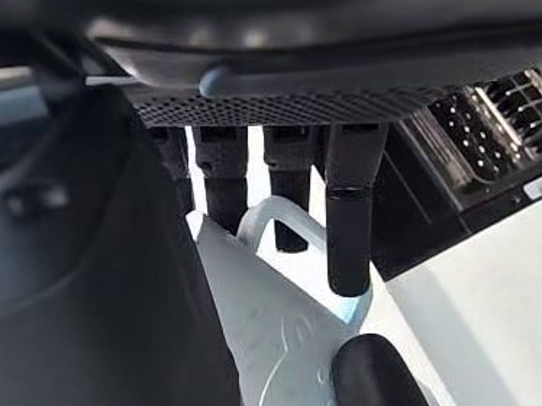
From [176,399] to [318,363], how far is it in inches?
2.42

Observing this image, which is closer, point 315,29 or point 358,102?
point 315,29

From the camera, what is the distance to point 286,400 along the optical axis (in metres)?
0.11

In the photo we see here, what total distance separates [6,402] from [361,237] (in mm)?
116

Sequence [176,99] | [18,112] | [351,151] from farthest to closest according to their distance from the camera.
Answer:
[351,151], [176,99], [18,112]

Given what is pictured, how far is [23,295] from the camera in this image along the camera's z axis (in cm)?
4.6

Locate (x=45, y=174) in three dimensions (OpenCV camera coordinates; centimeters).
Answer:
(-2.4, -0.3, 4.5)

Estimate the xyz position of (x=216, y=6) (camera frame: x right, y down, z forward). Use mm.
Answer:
(-6, -23, 50)

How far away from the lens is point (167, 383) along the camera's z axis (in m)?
0.06

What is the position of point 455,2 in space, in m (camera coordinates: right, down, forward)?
(0.023, -0.025, 0.052)

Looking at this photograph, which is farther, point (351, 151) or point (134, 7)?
point (351, 151)

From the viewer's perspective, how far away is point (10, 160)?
0.04 meters

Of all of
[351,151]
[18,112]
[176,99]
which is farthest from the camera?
[351,151]

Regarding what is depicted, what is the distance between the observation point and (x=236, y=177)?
15.1 centimetres

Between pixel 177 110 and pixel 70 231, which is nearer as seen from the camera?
pixel 70 231

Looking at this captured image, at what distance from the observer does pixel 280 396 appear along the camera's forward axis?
11.0cm

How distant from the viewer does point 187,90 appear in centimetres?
7.0

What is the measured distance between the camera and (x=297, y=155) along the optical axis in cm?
14.5

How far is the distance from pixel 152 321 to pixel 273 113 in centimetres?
4.2

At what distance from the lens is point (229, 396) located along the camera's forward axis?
0.08 meters
